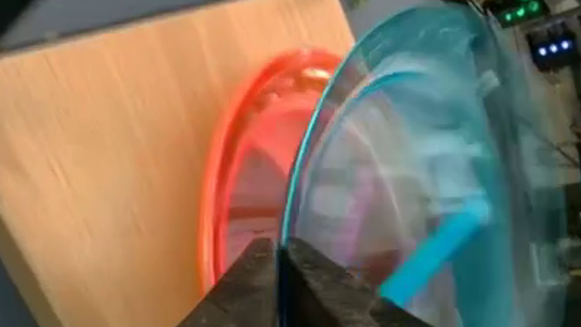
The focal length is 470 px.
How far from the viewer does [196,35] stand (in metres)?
0.158

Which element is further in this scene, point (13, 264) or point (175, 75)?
point (175, 75)

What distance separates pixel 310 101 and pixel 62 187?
0.329ft

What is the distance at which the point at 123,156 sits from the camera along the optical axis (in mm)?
124

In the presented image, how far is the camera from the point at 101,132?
0.120 meters

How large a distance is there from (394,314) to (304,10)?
0.578ft

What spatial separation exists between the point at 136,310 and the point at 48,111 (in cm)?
5.5

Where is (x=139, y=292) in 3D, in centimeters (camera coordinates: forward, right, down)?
(11.9, -4.0, 3.4)

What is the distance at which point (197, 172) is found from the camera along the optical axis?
144mm

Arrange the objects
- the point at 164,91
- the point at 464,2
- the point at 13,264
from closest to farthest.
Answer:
1. the point at 13,264
2. the point at 164,91
3. the point at 464,2

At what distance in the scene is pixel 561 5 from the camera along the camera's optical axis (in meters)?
4.177

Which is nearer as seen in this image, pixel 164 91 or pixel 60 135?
pixel 60 135

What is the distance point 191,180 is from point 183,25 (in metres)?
0.052

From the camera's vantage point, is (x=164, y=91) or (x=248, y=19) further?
(x=248, y=19)

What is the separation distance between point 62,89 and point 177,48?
46mm

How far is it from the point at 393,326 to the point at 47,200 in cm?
8.2

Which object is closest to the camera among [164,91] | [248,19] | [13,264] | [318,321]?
[318,321]

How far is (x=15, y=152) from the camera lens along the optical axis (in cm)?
10.1

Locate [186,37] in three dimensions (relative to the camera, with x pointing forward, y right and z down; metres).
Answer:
(0.154, -0.035, -0.041)

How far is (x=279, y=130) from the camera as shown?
164mm

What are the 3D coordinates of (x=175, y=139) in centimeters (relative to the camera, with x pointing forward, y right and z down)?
(14.0, -3.5, -0.7)

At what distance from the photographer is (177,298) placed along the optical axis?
5.07 inches

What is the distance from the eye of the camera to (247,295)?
0.072m
